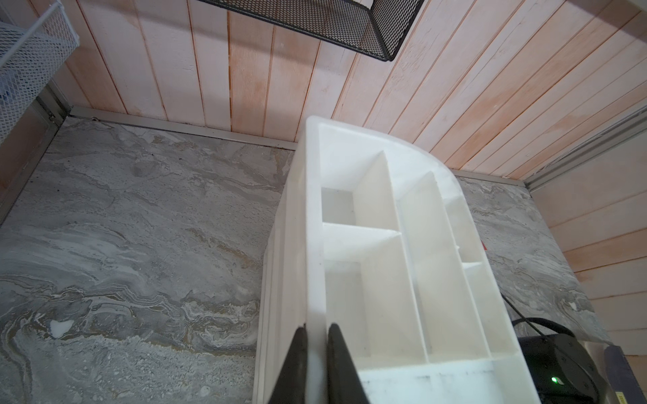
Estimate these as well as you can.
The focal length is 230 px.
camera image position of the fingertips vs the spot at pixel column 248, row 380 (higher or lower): Higher.
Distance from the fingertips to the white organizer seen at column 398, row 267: 9.4cm.
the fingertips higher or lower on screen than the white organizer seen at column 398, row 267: Lower.
